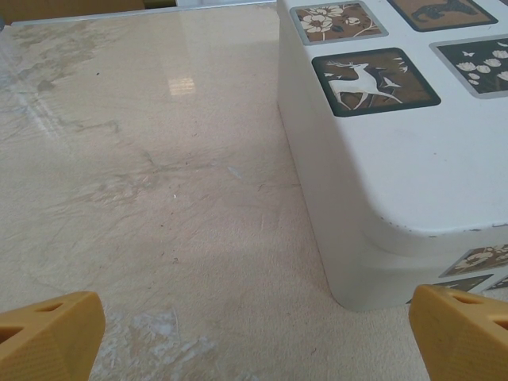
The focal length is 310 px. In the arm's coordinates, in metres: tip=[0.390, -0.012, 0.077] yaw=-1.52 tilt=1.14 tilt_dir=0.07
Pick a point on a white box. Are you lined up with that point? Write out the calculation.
White box: at (413, 175)
Spot straight below the gripper: (259, 347)
Error right in the image ≈ 0.050 m
Error up in the image ≈ 0.029 m
Image right, in the arm's axes = (cos(yaw), sin(yaw)) = (cos(-1.52), sin(-1.52)) = (0.051, -0.999)
Image up, in the arm's axes = (-sin(yaw), cos(yaw)) = (0.999, 0.051)
Move = error right * image right + error up * image up = 0.050 * (0.051, -0.999) + 0.029 * (0.999, 0.051) = (0.032, -0.048) m
New position = tip + move = (0.390, -0.012) + (0.032, -0.048) = (0.422, -0.060) m
Distance to move = sqrt(0.032^2 + (-0.048)^2) = 0.058 m
Lined up (within 0.02 m)? 0.058 >= 0.02, so no
